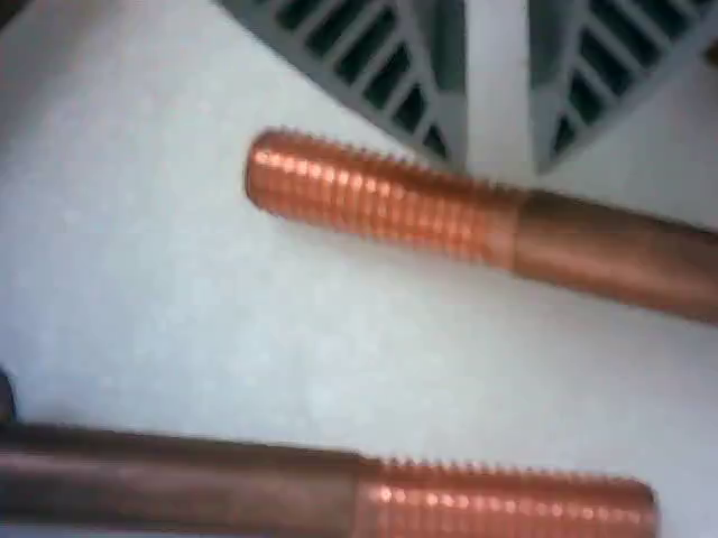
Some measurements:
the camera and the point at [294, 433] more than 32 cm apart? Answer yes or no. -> no
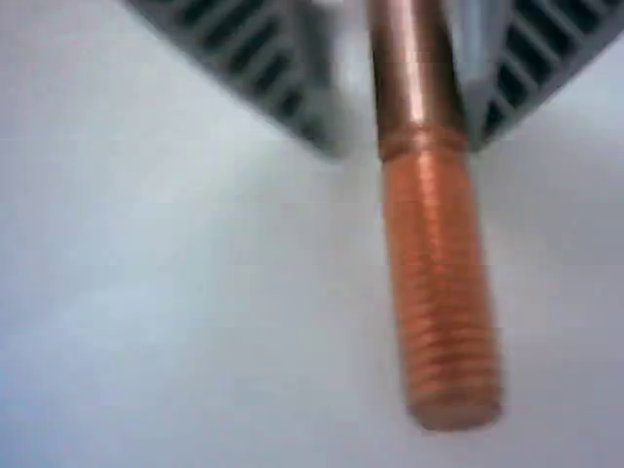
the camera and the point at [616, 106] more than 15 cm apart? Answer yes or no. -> no
